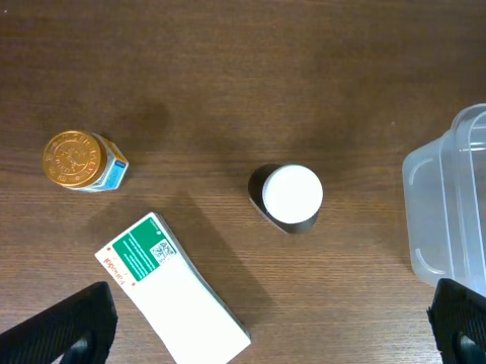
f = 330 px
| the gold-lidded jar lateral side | left |
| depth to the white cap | 0.16 m |
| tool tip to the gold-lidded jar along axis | 0.13 m |
